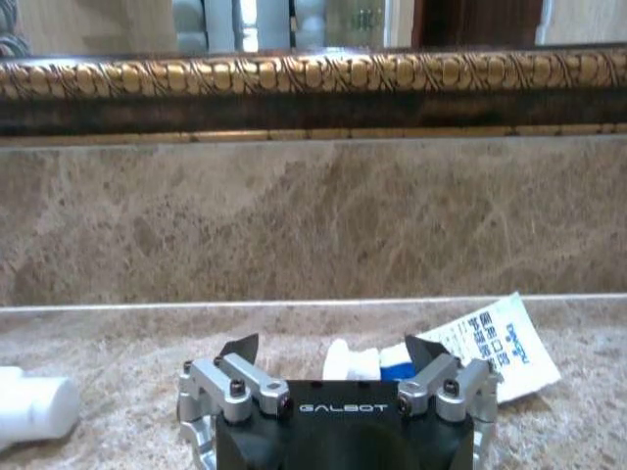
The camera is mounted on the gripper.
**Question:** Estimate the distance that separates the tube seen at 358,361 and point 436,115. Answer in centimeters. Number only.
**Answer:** 18.6

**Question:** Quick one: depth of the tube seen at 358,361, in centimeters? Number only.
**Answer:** 20.2

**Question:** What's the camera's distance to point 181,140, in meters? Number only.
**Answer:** 0.294

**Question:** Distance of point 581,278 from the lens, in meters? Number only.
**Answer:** 0.323

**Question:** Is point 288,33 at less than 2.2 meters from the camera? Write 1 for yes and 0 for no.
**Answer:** 1

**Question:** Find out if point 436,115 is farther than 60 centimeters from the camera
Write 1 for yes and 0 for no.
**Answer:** 0

